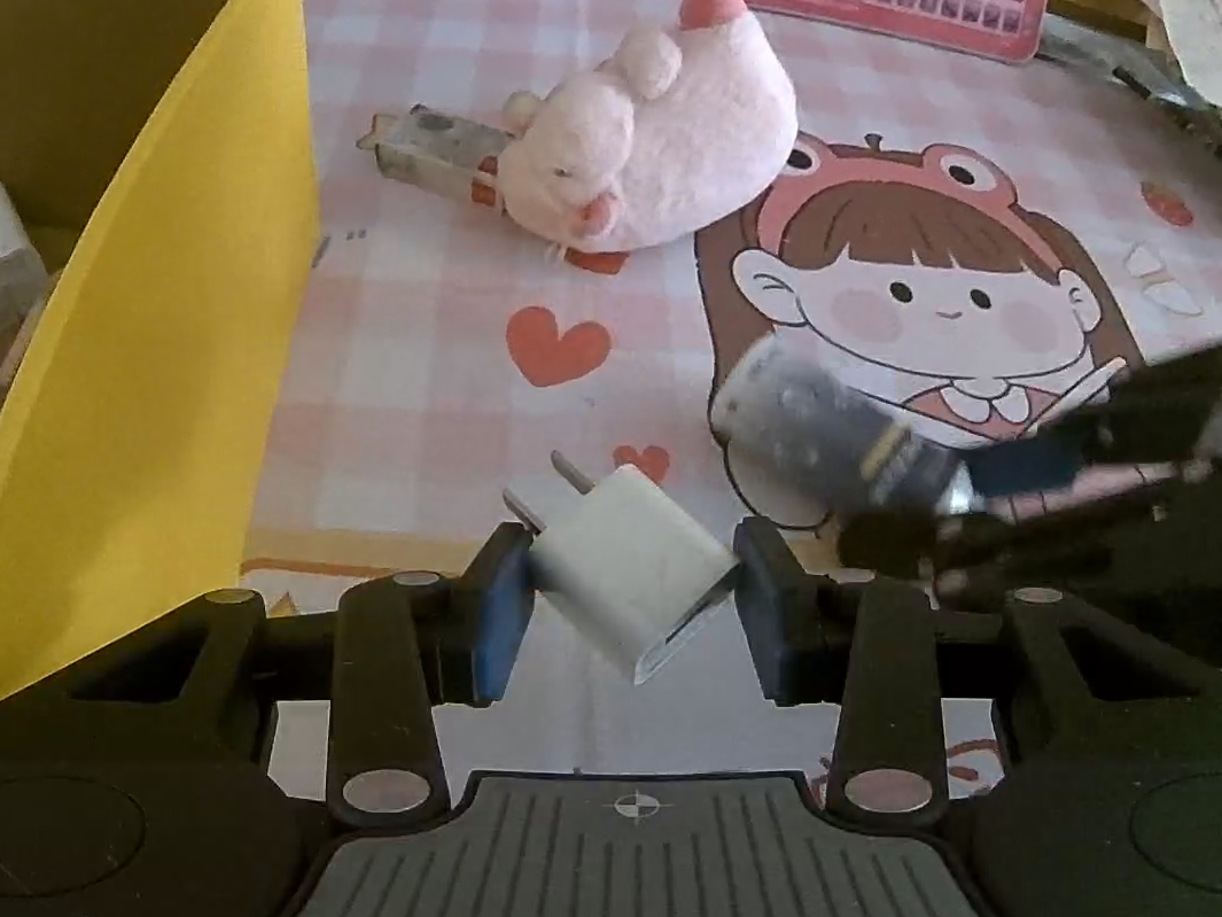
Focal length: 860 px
1. Would the yellow cardboard box located at (131,82) be right of centre in a horizontally flipped copy of this image?
yes
2. Suppose the photo fades out column by column, beginning on the left. Is the yellow cardboard box located at (131,82) gone before the middle of the picture?
yes
